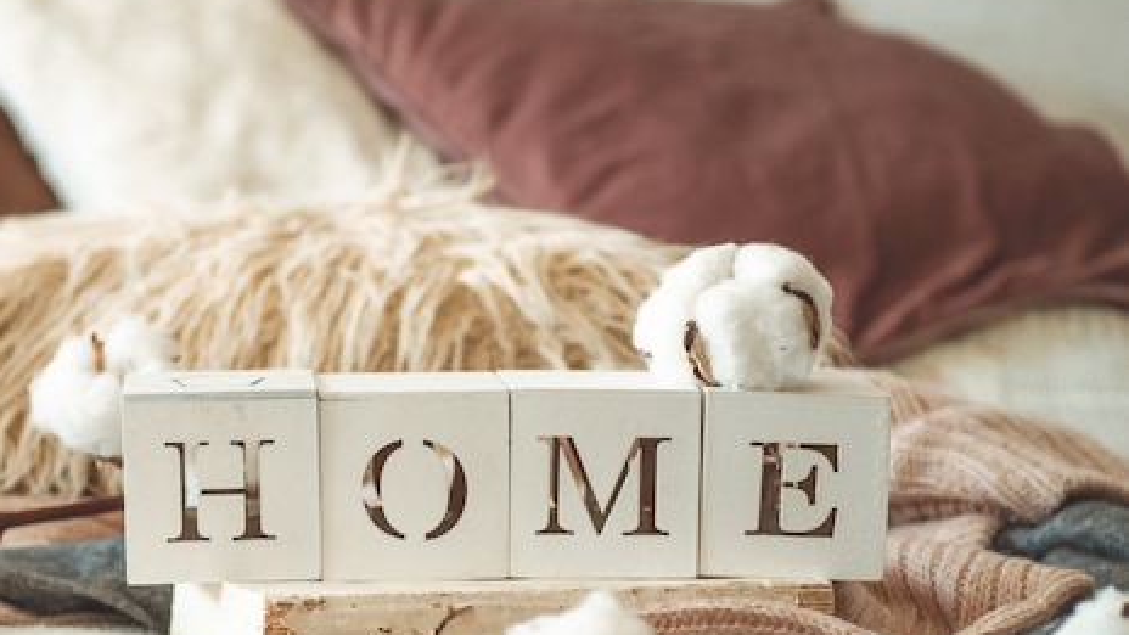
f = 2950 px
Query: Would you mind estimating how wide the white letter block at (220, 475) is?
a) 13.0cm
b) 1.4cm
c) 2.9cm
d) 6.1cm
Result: d
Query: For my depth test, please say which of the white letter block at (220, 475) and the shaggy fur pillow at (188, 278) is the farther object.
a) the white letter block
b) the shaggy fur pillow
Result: b
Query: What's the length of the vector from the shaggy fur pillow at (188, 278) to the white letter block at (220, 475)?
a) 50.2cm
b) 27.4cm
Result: b
